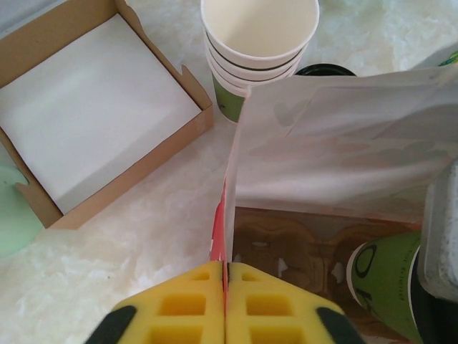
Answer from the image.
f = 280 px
how far to the brown box near 40,39 from gripper tips in each direction
In metres, please. Roughly is fine. Just the number. Use signs: + is right and down and forward.
-0.22, -0.07, 0.30
